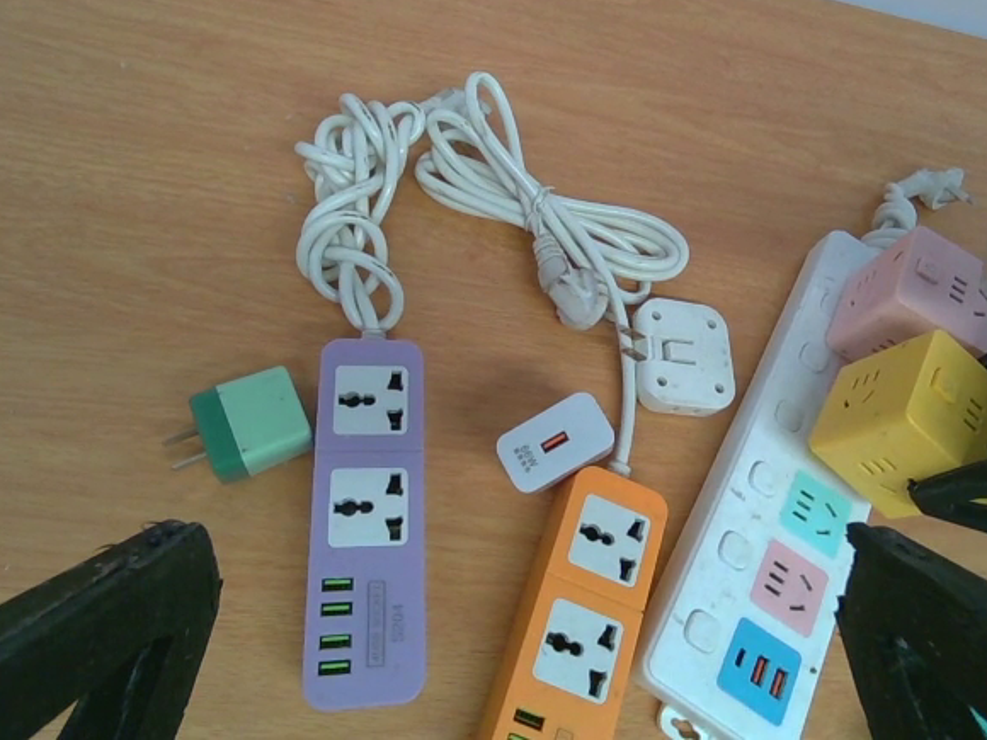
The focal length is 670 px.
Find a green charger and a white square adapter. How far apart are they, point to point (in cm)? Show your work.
Green charger: pixel (251, 424), depth ≈ 29.8 cm
White square adapter: pixel (562, 441), depth ≈ 29.8 cm
Offset across the image ≈ 14.0 cm
Depth offset = 29.8 - 29.8 = 0.0 cm
Distance = √(offset across the image² + depth offset²) = √(14.0² + 0.0²) = 14.0 cm
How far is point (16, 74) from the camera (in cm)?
37.8
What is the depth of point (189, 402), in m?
0.299
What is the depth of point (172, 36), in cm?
41.4
